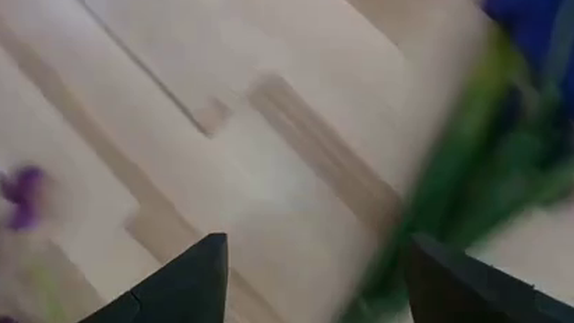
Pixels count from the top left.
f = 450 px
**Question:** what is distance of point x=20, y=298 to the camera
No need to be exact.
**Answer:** 22 cm.

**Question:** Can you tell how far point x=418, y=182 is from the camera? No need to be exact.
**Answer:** 19 cm.

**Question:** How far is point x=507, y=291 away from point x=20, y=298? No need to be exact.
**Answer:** 22 cm.

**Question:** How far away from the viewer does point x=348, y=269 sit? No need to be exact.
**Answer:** 20 cm.

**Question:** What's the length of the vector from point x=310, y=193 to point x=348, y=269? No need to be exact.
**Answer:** 4 cm.

